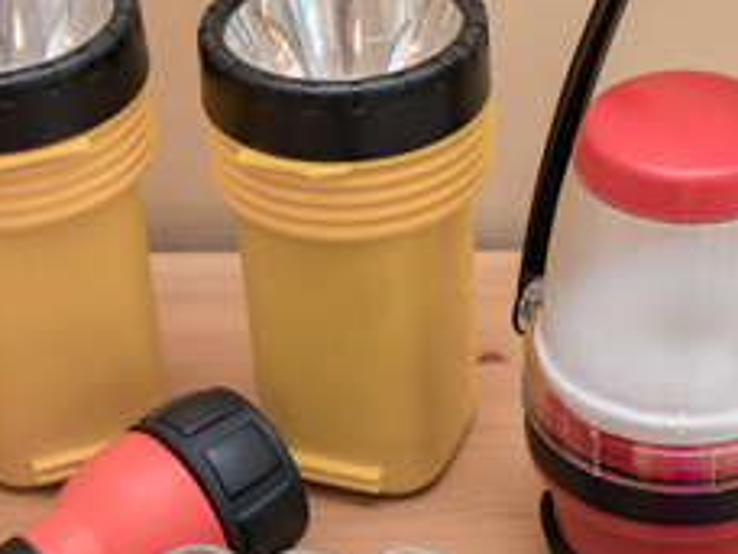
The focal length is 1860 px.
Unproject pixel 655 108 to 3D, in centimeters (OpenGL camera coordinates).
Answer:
(10, 6, -63)

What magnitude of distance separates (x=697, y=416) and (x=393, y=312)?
134 millimetres

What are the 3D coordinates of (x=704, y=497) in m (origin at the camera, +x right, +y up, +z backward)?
(0.12, -0.08, -0.65)

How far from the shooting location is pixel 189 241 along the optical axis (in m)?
0.95

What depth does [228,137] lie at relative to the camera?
685mm

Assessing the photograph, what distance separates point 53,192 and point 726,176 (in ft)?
0.81

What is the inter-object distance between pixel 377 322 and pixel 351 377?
3cm

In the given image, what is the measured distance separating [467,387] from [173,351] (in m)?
0.15

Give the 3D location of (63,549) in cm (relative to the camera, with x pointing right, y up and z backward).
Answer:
(-11, -10, -68)

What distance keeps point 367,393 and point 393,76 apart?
144mm

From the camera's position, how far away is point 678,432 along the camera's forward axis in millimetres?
638

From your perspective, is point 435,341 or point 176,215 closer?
point 435,341

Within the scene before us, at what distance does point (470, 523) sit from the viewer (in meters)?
0.75

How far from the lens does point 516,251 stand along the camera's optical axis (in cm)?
93

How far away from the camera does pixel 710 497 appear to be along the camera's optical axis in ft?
2.13

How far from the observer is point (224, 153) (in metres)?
0.69

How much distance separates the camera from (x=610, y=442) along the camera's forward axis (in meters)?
0.65

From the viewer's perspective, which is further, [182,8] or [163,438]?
[182,8]

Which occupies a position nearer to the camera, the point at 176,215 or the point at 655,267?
the point at 655,267

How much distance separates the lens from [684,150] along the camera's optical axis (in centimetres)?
61

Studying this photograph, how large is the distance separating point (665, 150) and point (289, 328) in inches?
7.4
